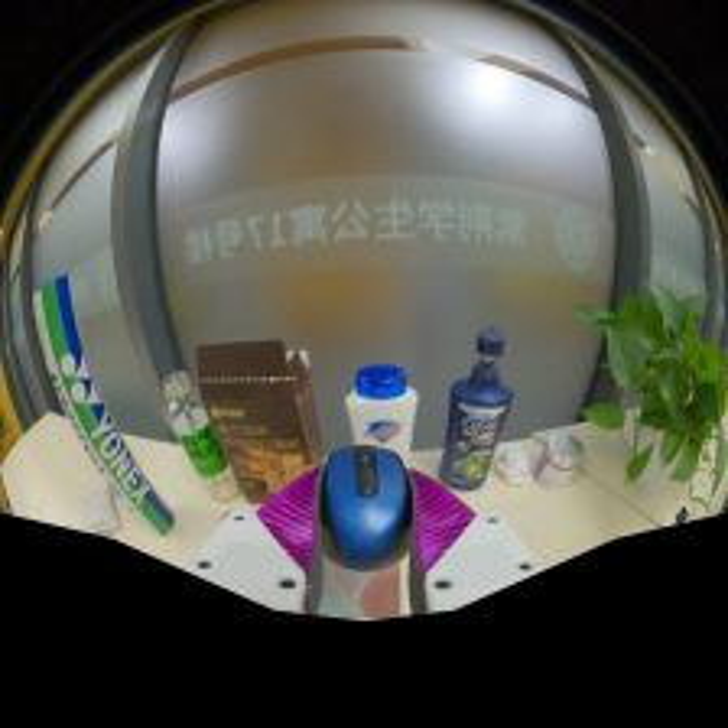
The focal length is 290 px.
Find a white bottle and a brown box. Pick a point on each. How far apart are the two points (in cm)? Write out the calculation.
White bottle: pixel (381, 407), depth ≈ 29.9 cm
Brown box: pixel (258, 398), depth ≈ 27.8 cm
Difference across the image ≈ 12.8 cm
Depth difference = 29.9 − 27.8 = 2.1 cm
Distance = √(difference across the image² + depth difference²) = √(12.8² + 2.1²) = 13.0 cm
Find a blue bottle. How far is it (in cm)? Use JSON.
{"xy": [479, 404], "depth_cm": 30.7}
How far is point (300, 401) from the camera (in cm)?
28.9
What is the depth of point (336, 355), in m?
0.501
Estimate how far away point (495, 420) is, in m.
0.311
